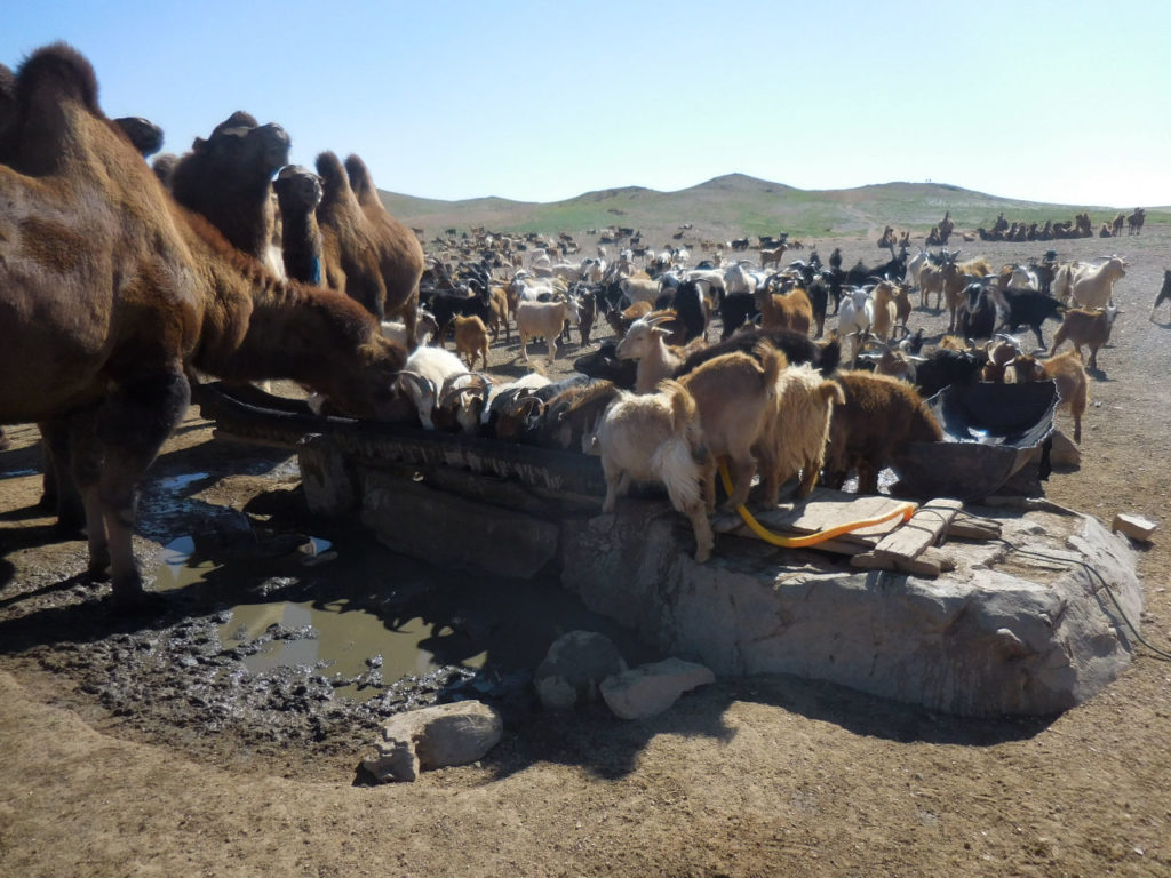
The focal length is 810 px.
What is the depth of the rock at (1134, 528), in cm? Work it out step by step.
Opposite edges: (1113, 517), (1152, 537)
Real span ≈ 34.0 cm
Span in the image = √((1152 - 1113)² + (537 - 517)²) = 44 px
Distance from the camera = focal length · real span / span in the image = 810 · 34.0 / 44 = 625.9 cm
